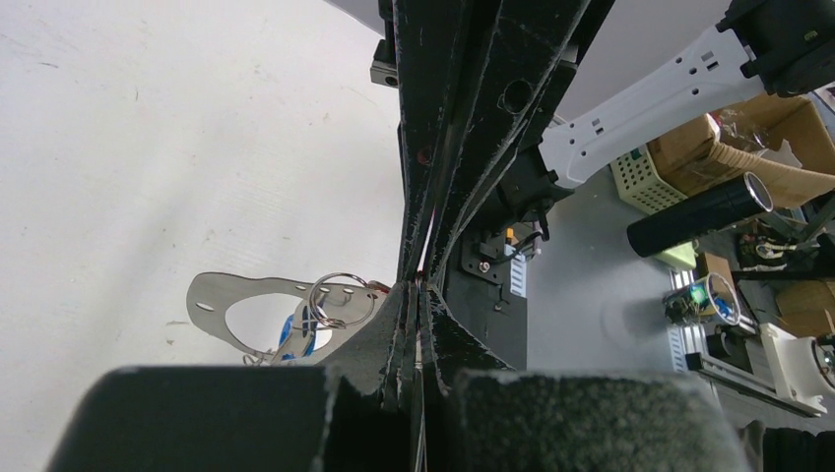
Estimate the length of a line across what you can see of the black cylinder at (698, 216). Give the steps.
True size: about 6.6 cm
Edge pixels: (691, 197), (705, 234)
Size in pixels = sqrt((705 - 691)^2 + (234 - 197)^2) = 40 px
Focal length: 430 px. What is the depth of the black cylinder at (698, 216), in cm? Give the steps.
Depth = focal length * true size / size in pixels = 430 * 6.6 / 40 = 71.0 cm
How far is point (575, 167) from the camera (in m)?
0.461
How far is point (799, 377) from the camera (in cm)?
85.6
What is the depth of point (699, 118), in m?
0.689
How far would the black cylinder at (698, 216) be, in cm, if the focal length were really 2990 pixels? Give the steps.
Depth = focal length * true size / size in pixels = 2990 * 6.6 / 40 = 493.4 cm
